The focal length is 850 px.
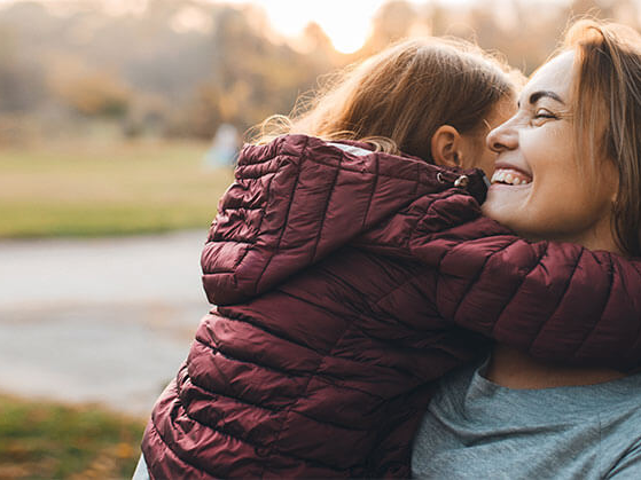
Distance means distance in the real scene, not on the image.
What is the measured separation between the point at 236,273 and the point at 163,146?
1937 centimetres

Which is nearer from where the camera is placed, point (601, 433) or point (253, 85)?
point (601, 433)

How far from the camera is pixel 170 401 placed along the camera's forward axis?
158 cm

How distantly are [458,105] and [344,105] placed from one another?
0.23 m

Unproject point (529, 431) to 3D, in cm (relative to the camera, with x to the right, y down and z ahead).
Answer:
(33, 30, 135)

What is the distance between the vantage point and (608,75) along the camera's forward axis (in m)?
1.38

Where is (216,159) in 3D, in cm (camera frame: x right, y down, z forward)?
(-251, -193, 2047)

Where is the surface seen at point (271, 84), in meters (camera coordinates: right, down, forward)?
(-1.06, -3.33, 18.19)

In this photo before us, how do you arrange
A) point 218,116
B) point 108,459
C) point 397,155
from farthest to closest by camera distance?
point 218,116, point 108,459, point 397,155

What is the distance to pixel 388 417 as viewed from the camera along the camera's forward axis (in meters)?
1.42

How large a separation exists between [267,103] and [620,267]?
17.2 m

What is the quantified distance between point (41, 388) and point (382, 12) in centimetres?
1048

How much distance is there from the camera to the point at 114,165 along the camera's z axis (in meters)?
19.1

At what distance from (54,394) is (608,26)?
4577mm

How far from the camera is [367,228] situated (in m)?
1.39

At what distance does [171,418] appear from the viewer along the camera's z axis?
5.01 feet

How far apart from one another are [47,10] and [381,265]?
19640 mm

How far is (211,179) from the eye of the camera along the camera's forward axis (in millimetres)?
19325

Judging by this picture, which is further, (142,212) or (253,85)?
(253,85)

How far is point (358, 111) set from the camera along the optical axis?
1.77m

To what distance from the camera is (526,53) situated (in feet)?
50.4

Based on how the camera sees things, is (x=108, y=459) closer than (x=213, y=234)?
No

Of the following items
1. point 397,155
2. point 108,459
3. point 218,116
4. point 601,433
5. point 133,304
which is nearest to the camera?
point 601,433
